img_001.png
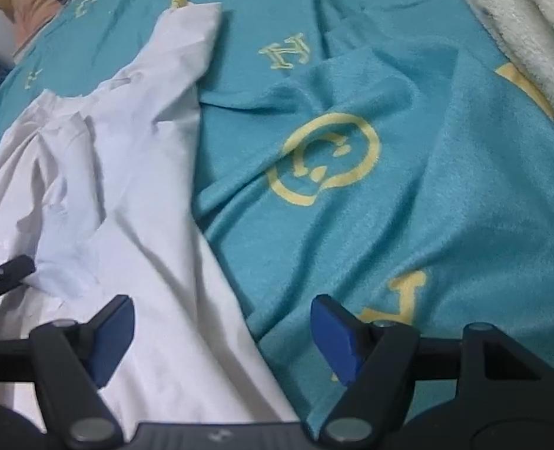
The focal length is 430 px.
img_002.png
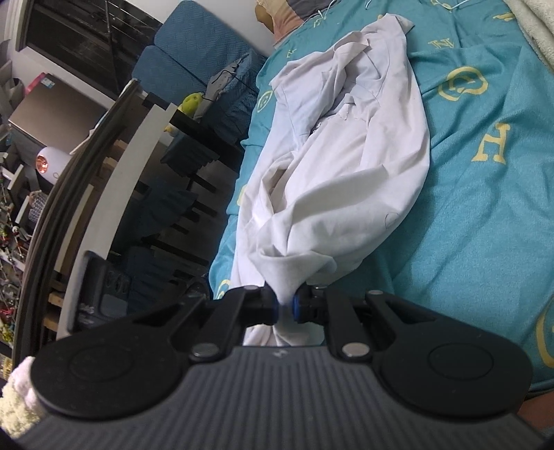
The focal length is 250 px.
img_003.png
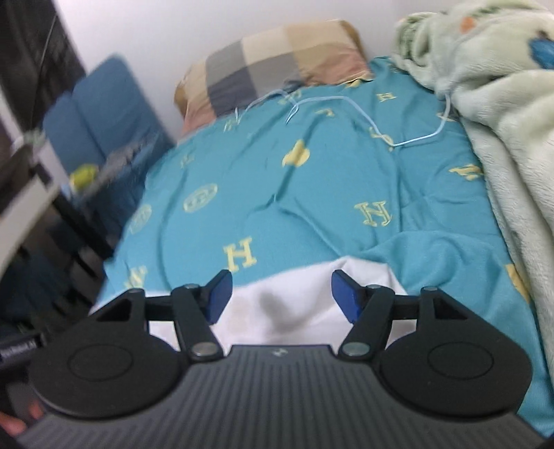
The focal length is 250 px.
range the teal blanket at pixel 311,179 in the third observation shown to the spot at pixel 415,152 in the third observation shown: 18.0 centimeters
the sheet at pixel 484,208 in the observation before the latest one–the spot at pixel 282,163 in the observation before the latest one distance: 28.5 centimeters
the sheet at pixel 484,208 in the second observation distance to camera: 17.3 centimeters
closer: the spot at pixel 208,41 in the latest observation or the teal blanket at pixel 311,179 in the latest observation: the teal blanket at pixel 311,179 in the latest observation
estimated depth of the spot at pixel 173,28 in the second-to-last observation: 110.2 centimeters
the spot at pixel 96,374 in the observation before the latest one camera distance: 3.9 centimeters
